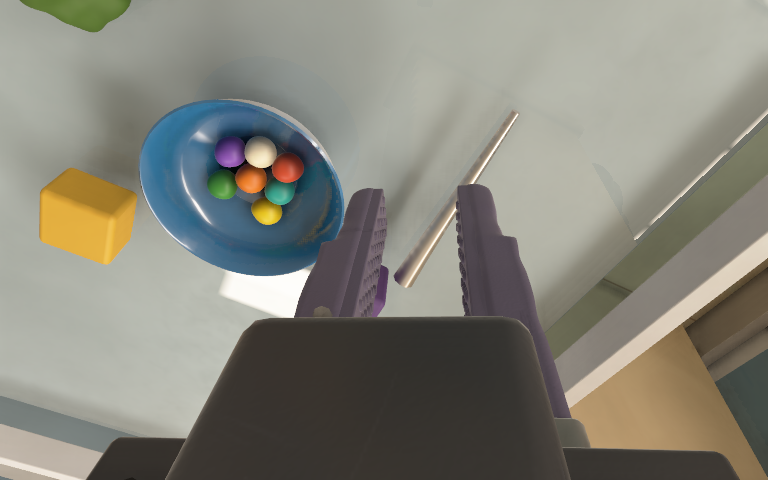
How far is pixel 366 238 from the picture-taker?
134 millimetres

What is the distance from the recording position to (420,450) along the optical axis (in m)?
0.036

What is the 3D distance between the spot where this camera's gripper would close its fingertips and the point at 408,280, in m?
0.336

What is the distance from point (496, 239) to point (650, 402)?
1268 millimetres

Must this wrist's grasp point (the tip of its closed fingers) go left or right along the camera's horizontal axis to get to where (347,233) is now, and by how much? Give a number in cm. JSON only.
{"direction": "left", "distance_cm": 2.4}

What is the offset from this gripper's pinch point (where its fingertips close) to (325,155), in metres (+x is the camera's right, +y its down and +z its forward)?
(-0.060, -0.057, 0.215)

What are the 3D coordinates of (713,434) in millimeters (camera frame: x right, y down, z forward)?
(817, 482, 1178)

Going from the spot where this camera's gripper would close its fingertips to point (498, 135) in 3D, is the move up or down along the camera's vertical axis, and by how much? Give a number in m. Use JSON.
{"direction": "up", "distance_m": 0.078}

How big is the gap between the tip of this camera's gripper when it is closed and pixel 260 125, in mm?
292

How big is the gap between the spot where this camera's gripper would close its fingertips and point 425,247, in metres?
0.311

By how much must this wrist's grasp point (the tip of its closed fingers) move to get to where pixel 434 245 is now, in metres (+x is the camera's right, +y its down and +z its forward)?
(0.038, 0.017, 0.309)

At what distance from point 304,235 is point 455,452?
44.7cm

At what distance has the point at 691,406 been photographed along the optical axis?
122.4cm

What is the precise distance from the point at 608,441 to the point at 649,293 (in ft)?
2.137

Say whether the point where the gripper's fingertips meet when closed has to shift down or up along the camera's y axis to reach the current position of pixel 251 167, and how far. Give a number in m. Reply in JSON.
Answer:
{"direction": "up", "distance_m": 0.055}

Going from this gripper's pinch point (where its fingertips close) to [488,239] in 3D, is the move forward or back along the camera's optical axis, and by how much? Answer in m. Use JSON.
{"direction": "back", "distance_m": 0.042}

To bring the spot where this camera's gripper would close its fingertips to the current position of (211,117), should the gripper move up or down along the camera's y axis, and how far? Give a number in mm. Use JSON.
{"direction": "up", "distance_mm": 95}

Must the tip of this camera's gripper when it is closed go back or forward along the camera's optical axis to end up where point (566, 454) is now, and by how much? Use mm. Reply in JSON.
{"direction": "back", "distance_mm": 109}

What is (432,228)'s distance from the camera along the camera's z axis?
0.467m

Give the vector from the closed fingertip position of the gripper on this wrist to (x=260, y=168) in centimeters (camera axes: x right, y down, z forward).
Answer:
(-12.7, -5.5, 27.0)
